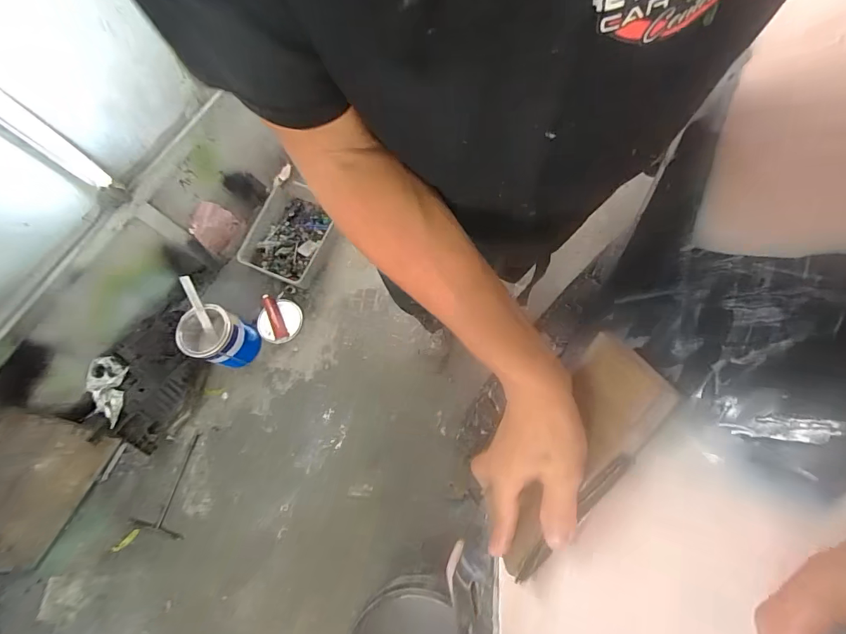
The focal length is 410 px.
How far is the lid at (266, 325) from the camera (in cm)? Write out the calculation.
Endpoints: (256, 321), (303, 321)
Actual size ≈ 17.4 cm
Size in pixels = 303 - 256 = 47 px
Distance from the camera = focal length × actual size / size in pixels = 410 × 17.4 / 47 = 151.8 cm
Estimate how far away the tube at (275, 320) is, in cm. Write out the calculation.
Endpoints: (266, 294), (284, 340)
Actual size ≈ 18.0 cm
Size in pixels = √((284 - 266)² + (340 - 294)²) = 49 px
Distance from the camera = focal length × actual size / size in pixels = 410 × 18.0 / 49 = 150.6 cm
